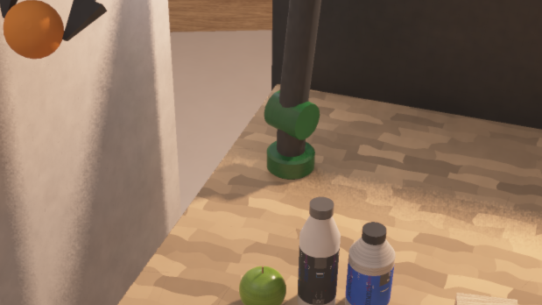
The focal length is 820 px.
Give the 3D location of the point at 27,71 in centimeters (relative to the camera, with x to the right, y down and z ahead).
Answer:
(-34.8, -11.6, 118.7)

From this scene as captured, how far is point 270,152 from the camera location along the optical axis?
1.31 metres

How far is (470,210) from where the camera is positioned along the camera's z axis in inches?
49.07

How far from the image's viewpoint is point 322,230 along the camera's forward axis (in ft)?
3.25

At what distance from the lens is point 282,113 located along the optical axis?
126.3cm

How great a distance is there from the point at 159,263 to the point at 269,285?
0.619 ft

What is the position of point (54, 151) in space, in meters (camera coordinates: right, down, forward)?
(-0.339, -0.002, 1.297)

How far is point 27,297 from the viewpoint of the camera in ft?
4.26

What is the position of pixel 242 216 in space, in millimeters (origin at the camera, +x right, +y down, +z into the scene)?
(-43, 95, 1230)

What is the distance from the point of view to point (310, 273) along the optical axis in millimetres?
1021

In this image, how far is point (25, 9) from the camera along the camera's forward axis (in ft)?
2.79

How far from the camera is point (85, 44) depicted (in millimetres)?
1328

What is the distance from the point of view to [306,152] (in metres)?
1.31

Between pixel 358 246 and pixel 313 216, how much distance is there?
73 millimetres
